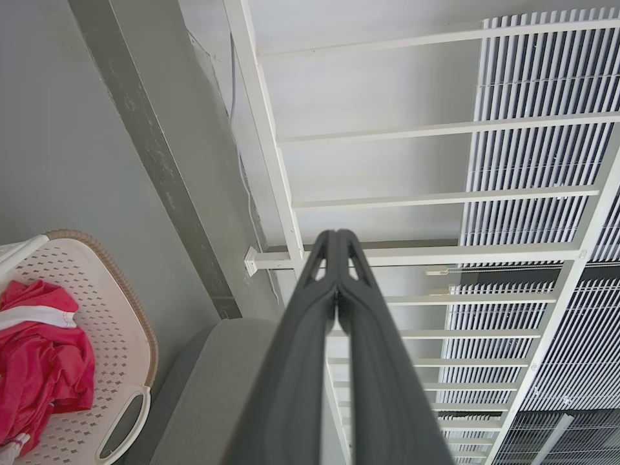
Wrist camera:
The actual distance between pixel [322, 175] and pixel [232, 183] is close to 12.1 in.
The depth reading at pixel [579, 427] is 58.3 in.
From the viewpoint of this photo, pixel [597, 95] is 26.0 in away.
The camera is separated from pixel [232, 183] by 36.6 in.
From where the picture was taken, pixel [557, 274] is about 37.8 in away.
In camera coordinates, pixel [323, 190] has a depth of 43.4 in.
